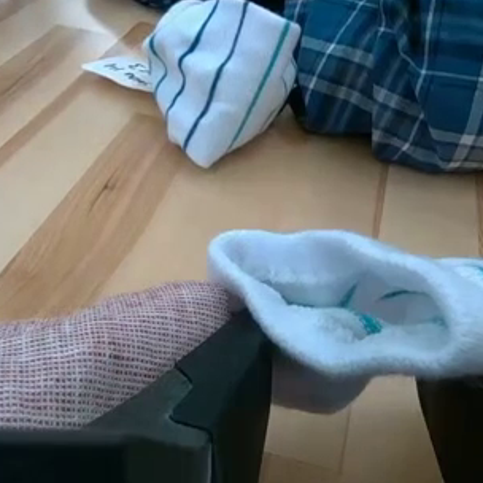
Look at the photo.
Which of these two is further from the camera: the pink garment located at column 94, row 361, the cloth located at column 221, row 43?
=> cloth
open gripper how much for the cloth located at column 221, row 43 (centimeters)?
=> 7.2
